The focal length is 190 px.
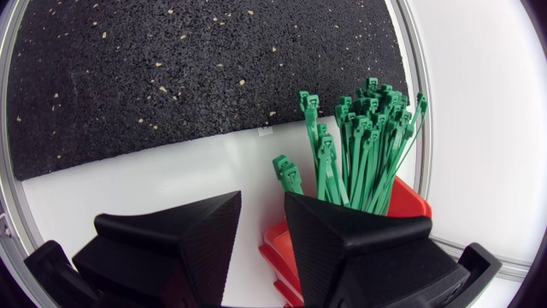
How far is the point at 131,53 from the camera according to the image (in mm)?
112

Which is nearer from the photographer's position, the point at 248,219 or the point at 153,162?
the point at 153,162

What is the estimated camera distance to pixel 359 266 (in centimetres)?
3.2

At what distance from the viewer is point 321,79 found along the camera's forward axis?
193 mm

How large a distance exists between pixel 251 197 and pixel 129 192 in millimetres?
112

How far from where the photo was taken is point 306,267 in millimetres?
65

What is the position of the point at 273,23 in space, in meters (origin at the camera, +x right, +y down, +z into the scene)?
(0.007, -0.117, 0.162)

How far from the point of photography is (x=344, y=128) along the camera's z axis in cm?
12.2

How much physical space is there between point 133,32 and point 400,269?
196 mm

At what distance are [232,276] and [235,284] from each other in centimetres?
1.5

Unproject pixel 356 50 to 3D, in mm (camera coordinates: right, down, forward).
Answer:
(122, -126, 217)

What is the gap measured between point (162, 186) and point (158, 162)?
0.77 inches

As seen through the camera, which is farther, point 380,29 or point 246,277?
point 380,29

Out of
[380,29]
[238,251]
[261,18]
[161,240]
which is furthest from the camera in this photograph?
[380,29]

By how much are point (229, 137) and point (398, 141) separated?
136 millimetres

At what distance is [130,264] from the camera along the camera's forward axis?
0.100 ft

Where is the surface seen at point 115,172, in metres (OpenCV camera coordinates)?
(-0.121, 0.023, 0.121)

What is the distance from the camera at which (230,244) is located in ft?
0.285

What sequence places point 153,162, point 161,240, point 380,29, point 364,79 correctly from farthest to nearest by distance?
point 380,29 → point 364,79 → point 153,162 → point 161,240

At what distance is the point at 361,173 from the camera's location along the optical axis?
126mm

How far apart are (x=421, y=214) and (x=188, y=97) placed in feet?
0.787

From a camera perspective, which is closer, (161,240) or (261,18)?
(161,240)

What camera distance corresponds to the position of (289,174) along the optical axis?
0.104 m
